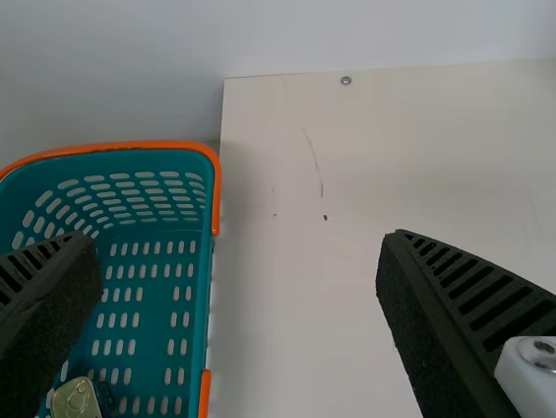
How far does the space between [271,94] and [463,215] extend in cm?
29.1

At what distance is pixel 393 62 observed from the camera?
1.754ft

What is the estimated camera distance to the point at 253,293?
0.410 m

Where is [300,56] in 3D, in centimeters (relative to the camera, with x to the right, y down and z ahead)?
(3.1, -20.7, 52.3)

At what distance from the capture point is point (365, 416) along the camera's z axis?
1.155 feet

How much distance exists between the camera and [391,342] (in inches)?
14.97

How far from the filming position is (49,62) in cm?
52.2

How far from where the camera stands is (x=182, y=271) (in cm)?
57.4

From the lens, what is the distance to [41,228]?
47.9 centimetres

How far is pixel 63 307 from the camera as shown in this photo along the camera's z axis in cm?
9.2

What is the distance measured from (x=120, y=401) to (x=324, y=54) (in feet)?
1.764

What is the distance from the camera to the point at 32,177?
0.454 metres

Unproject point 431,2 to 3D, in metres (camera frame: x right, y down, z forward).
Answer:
(0.183, -0.246, 0.459)

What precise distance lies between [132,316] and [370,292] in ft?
1.137

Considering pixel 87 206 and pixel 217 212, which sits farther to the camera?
pixel 87 206

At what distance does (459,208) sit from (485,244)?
0.159 ft

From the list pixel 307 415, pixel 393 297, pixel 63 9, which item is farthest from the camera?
pixel 63 9

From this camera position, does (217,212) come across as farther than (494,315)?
Yes

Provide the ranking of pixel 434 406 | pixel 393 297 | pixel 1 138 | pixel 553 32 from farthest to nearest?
pixel 1 138 > pixel 553 32 > pixel 393 297 > pixel 434 406

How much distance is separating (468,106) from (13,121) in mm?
663

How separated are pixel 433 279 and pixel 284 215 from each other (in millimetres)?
360

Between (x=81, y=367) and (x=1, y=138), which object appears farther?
(x=1, y=138)

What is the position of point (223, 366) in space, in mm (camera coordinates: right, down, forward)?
(-54, 156, 379)
